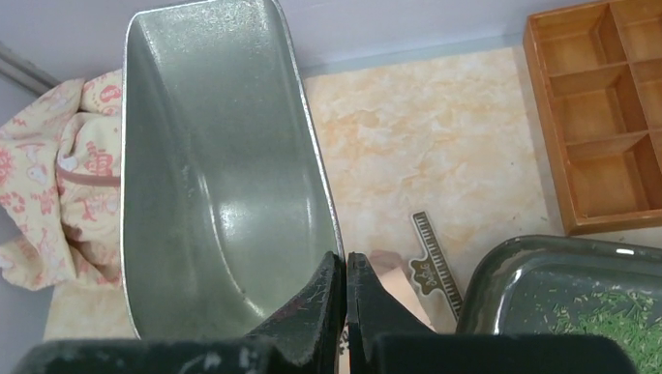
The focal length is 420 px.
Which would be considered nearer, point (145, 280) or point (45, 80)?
point (145, 280)

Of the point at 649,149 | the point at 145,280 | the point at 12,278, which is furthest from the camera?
the point at 12,278

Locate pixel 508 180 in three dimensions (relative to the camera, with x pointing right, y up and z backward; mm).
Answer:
(207, 8, -474)

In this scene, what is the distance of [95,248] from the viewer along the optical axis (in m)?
0.560

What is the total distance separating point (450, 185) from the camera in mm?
493

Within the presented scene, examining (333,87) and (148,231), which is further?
(333,87)

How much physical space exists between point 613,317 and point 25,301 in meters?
0.752

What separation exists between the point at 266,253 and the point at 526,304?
0.351m

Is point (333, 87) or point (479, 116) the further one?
point (333, 87)

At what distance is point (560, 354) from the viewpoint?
3.1cm

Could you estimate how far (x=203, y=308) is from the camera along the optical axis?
17.0cm

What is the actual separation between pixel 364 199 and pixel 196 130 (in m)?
0.365

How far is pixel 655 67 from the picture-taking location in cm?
43.1

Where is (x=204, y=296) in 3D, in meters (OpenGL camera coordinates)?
(-0.051, -0.045, -0.172)

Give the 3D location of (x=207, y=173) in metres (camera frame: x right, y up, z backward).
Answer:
(-0.050, 0.005, -0.176)

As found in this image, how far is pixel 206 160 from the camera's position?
174 mm

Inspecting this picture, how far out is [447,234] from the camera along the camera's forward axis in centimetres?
47.4

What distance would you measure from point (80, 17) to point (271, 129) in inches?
20.43

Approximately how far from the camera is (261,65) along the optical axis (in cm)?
15.6

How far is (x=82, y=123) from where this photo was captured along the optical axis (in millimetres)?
555

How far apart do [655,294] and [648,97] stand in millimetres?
220

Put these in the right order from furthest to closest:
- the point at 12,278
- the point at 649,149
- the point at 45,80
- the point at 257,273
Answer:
1. the point at 45,80
2. the point at 12,278
3. the point at 649,149
4. the point at 257,273

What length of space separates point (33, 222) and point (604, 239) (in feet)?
2.236
